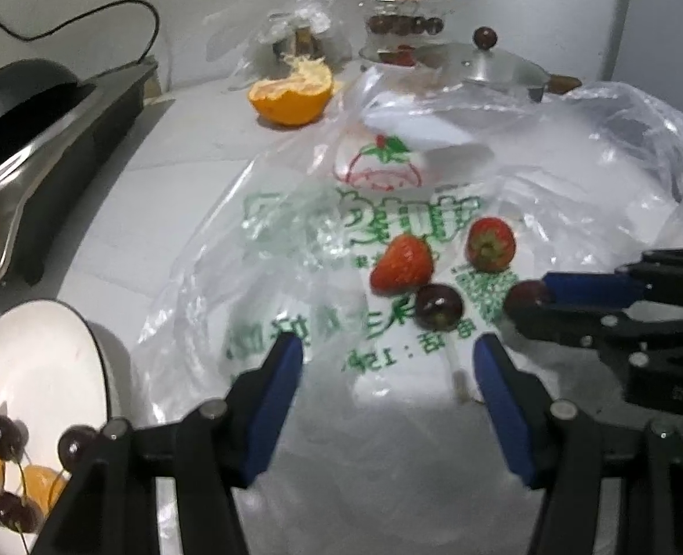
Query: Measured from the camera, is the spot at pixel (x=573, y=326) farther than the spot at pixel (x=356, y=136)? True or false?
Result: False
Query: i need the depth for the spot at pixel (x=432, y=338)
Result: 19.1 cm
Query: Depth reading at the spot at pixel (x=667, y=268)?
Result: 12.4 cm
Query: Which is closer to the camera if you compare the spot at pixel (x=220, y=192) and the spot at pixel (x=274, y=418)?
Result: The spot at pixel (x=274, y=418)
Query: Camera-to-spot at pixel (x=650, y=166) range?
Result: 15.5 cm
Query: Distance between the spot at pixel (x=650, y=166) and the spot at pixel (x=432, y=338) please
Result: 18.3 cm
